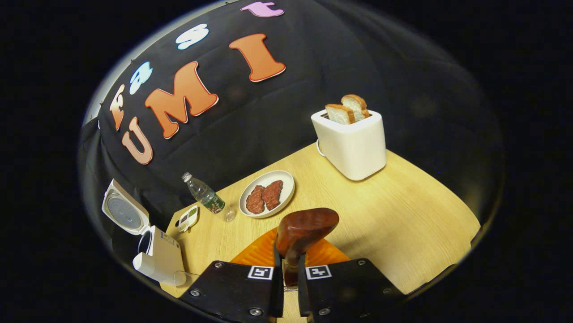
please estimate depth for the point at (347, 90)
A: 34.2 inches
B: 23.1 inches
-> B
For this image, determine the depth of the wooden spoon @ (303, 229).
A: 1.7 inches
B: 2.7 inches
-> B
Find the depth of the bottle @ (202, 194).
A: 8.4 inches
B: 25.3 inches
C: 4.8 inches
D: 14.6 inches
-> D
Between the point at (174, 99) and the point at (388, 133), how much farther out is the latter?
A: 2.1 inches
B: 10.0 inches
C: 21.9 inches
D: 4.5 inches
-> B
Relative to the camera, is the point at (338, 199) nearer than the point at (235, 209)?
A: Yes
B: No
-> A
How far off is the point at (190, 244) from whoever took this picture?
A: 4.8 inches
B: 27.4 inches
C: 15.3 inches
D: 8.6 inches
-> C
